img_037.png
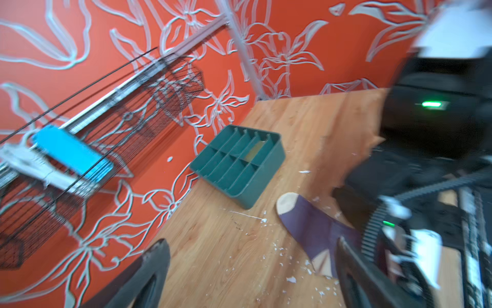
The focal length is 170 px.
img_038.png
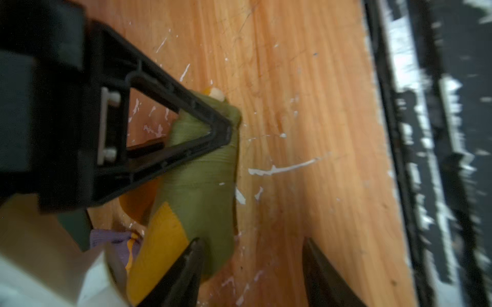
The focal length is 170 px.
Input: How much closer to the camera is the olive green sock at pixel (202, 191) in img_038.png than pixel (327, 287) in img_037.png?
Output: 20.9cm
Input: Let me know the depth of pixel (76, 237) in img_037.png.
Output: 48.2cm
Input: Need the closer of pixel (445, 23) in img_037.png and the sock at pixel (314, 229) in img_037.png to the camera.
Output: pixel (445, 23) in img_037.png
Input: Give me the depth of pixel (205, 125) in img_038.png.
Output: 11.4cm
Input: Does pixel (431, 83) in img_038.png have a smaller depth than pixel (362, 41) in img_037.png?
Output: yes
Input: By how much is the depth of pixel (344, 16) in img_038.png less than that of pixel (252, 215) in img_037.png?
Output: 38.4cm
